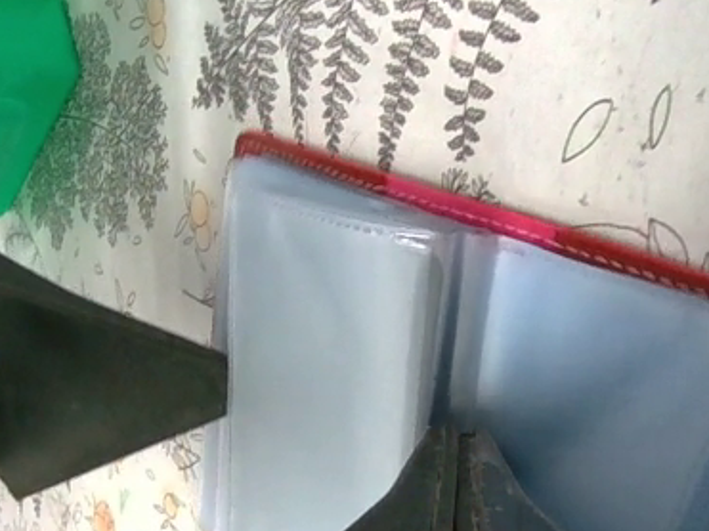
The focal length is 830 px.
What's the spatial distance between point (6, 285) and point (631, 495)? Give it in centimeters. 14.1
Which object has the greater depth, point (220, 413) or point (509, 298)? point (220, 413)
I'm wondering how far point (474, 327) is from point (188, 167). Give it in centimeters. 12.0
